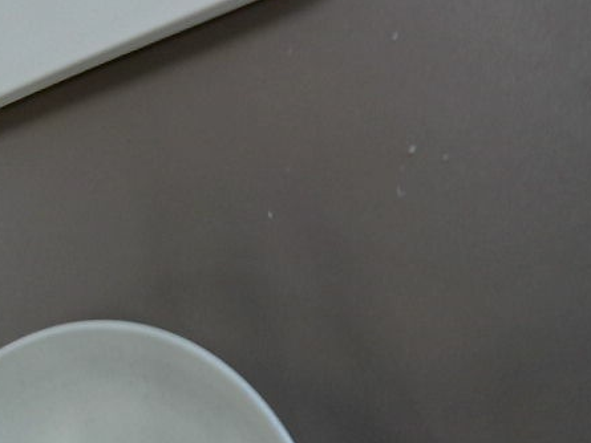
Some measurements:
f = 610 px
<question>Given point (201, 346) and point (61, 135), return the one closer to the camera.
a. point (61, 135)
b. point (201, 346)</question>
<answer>b</answer>
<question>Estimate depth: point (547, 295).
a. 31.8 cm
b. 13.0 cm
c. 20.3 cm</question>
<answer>c</answer>
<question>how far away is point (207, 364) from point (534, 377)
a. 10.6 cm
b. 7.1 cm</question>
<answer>a</answer>
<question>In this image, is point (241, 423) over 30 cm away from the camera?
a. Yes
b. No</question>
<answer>b</answer>
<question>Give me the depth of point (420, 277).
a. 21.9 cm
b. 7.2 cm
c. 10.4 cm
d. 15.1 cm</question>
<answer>a</answer>
